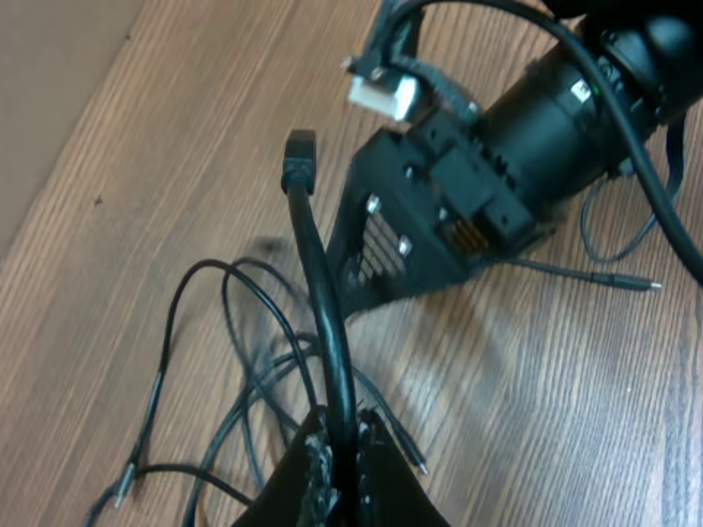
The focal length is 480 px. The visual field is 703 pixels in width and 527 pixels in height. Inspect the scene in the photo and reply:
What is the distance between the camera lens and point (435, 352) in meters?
0.327

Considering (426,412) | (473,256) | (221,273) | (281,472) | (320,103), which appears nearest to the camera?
(281,472)

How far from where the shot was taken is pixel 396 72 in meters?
0.234

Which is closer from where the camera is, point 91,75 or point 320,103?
point 320,103

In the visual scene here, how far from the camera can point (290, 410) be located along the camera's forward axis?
337 millimetres

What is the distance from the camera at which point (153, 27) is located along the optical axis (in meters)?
0.484

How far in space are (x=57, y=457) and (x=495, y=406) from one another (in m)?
0.331

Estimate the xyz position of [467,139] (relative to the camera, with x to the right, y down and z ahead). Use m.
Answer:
(0.047, -0.050, 0.191)

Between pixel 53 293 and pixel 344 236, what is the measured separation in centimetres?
33.1

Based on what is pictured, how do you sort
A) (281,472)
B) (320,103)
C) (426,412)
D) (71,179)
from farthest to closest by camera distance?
(71,179) → (320,103) → (426,412) → (281,472)

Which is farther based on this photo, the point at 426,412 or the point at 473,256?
the point at 426,412

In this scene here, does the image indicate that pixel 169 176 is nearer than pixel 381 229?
No

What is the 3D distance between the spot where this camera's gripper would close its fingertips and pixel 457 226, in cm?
11.3

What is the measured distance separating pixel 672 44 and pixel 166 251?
0.362 metres

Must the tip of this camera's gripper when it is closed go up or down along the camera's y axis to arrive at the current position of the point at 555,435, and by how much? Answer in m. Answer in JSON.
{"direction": "down", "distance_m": 0.074}

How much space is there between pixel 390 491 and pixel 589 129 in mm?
176

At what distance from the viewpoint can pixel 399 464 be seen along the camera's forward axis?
70 millimetres

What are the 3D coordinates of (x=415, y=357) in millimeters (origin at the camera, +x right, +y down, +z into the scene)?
(44, 65, 329)

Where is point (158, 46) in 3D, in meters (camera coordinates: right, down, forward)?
(-0.192, -0.218, 0.474)

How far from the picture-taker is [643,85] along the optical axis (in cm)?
17.8

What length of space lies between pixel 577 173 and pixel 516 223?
0.043m

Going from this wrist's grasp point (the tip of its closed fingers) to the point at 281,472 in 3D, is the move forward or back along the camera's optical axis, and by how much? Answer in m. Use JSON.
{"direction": "back", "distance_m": 0.028}

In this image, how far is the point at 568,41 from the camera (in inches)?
7.36

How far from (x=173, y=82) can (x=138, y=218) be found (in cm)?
14.1

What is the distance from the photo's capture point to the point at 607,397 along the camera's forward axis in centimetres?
29.6

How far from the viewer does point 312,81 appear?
418 millimetres

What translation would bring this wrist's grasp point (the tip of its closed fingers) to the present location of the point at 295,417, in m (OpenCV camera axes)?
(-0.039, 0.075, 0.239)
